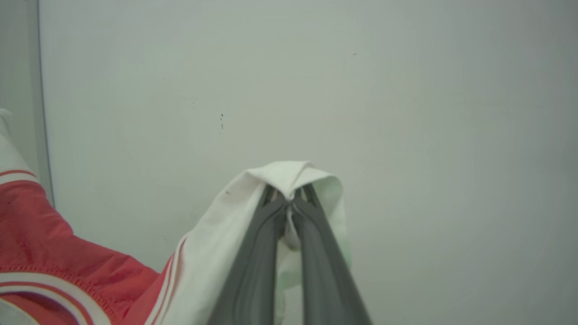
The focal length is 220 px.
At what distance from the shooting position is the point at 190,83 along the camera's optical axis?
1.903 feet

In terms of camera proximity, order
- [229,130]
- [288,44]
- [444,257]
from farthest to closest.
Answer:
1. [229,130]
2. [288,44]
3. [444,257]

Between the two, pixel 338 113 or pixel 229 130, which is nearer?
pixel 338 113

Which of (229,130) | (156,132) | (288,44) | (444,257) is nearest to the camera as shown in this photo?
(444,257)

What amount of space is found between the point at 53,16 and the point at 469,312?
1.507 meters

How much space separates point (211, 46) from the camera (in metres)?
0.547

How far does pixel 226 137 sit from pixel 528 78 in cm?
59.4

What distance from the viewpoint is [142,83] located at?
63.9 centimetres

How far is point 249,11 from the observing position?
1.648ft

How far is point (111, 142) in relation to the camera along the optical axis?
2.332 feet

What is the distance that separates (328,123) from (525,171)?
13.72 inches

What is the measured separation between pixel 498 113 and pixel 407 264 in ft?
1.038

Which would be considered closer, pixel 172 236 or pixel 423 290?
pixel 423 290

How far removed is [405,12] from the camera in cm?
39.1

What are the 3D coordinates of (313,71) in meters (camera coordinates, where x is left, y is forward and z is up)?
(-0.053, 0.463, 0.187)

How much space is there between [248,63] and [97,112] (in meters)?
0.594

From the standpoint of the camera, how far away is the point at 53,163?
85.4cm

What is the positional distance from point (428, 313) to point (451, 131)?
0.360 metres

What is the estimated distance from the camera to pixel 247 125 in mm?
531

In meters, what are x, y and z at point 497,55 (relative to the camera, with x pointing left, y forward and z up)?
(-0.349, 0.350, 0.175)

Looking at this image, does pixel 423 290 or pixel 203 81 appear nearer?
pixel 423 290

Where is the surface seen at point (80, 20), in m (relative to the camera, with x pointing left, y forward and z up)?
(0.711, 0.710, 0.481)

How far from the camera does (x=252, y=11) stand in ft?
1.637
